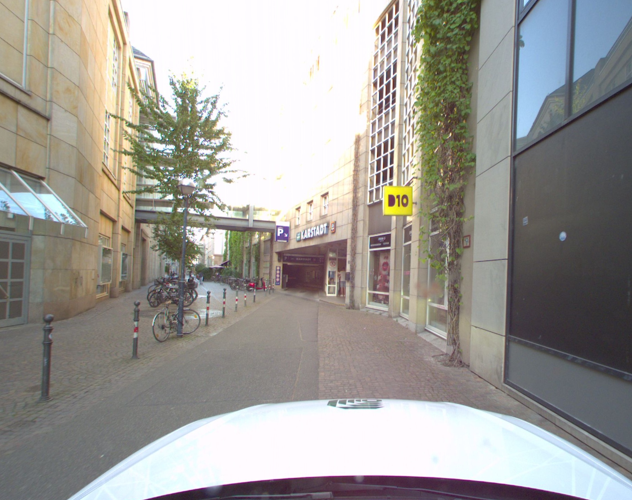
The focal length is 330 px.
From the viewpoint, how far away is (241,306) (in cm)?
1632

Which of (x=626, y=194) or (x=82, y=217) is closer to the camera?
(x=626, y=194)

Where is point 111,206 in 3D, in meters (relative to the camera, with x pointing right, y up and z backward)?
(-9.44, 1.94, -16.92)

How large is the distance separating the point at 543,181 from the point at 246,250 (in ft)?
138

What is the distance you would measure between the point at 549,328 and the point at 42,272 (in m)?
11.8

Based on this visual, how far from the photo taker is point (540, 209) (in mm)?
3591

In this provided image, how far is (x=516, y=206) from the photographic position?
405 centimetres

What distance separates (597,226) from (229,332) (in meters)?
8.65

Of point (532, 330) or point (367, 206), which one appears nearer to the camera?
point (532, 330)

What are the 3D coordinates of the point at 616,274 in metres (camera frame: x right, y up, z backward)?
(2.50, -0.20, -2.52)

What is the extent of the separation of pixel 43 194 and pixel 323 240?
1196cm

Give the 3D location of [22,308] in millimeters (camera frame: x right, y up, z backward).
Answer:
(-7603, -1551, -9534)

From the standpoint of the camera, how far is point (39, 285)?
32.2ft

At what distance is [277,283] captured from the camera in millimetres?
29079

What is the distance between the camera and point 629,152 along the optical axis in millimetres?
2513

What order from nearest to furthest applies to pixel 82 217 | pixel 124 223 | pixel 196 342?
pixel 196 342, pixel 82 217, pixel 124 223

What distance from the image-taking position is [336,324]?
10.0 metres

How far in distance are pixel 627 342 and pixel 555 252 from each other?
1182mm

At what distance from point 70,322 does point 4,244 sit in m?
2.47

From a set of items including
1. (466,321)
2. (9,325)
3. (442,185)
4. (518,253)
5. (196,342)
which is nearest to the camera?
(518,253)

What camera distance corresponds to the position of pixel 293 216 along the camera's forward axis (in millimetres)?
24585

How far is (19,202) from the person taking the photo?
8.30 meters

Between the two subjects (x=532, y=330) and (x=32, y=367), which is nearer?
(x=532, y=330)
